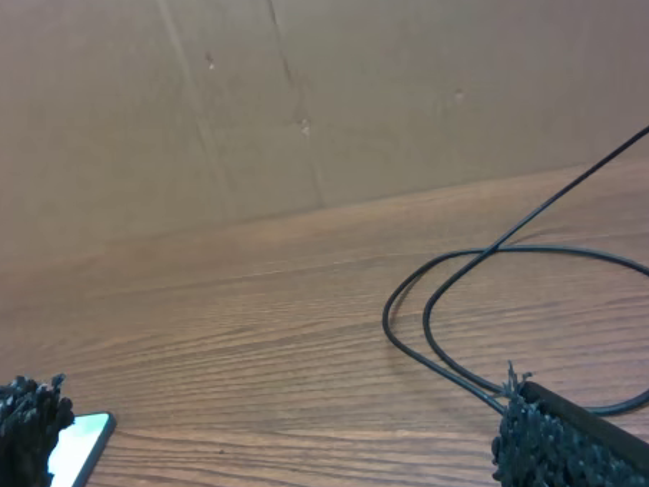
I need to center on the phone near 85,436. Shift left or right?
left
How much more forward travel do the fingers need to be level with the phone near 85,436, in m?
0.193
